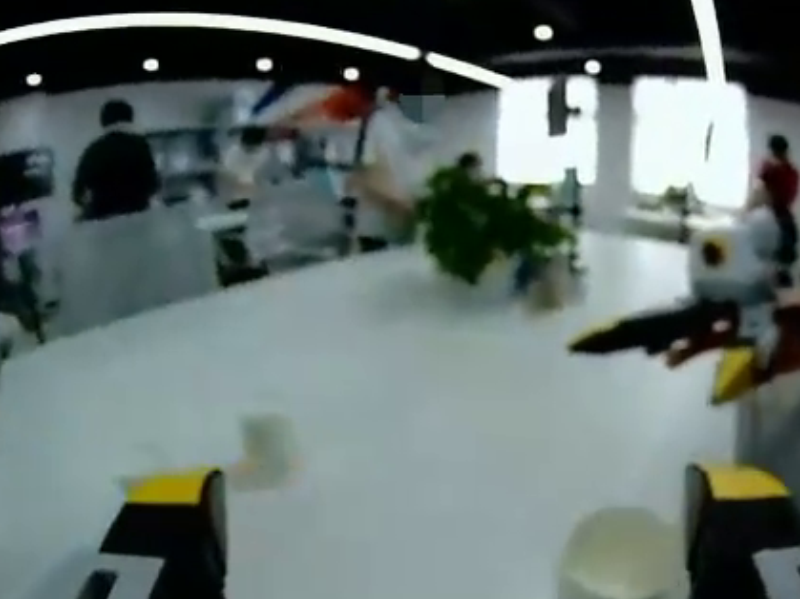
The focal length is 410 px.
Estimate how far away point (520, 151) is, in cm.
540.4
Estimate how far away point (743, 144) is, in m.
3.681
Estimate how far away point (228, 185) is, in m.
4.222
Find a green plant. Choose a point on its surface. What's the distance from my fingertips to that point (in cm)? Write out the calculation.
Where the fingertips would meet: pixel (438, 456), depth: about 12.4 cm
Green plant: pixel (476, 222), depth: about 79.9 cm
Forward = object depth - fingertip depth = 79.9 - 12.4 = 67.5 cm
Right of the fingertips: about 6.2 cm
Down from the fingertips: about -20.5 cm
Total distance = sqrt(forward^2 + right^2 + down^2) = sqrt(67.5^2 + 6.2^2 + (-20.5)^2) = 70.8 cm
